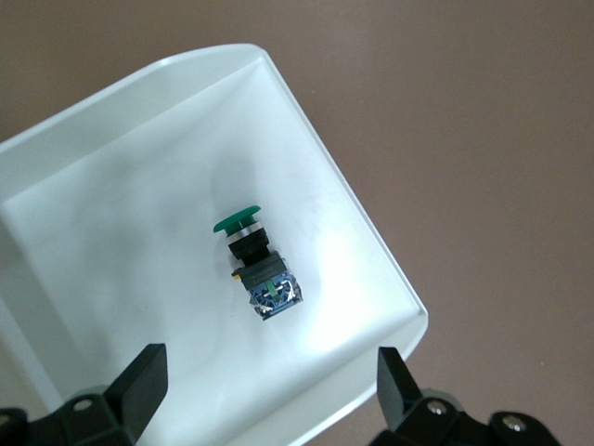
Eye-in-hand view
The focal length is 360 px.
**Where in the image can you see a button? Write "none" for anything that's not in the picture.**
column 256, row 267

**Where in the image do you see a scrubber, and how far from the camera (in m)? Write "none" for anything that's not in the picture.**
none

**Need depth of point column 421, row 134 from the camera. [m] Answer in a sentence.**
It's 0.365 m away.

